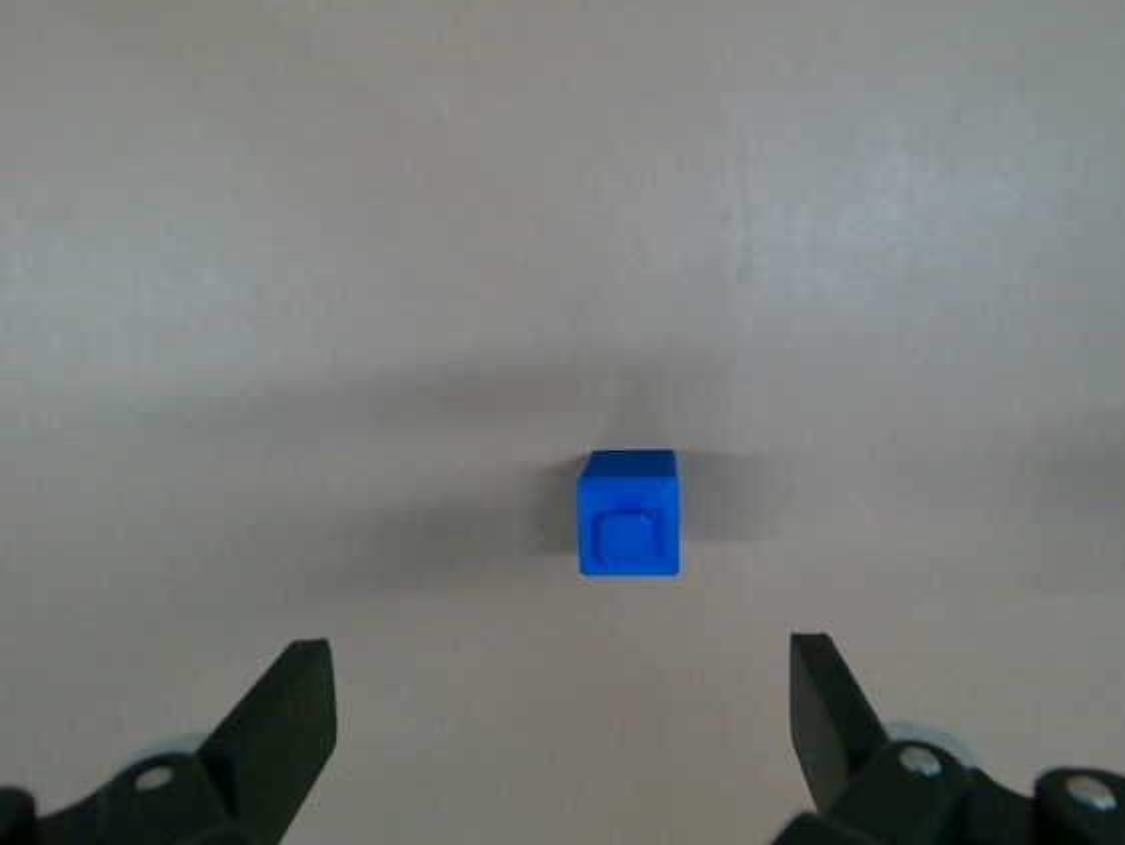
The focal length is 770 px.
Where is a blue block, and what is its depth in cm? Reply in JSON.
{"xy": [629, 489], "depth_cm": 35.2}
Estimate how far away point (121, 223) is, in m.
0.42
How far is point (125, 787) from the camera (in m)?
0.09
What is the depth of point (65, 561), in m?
0.44
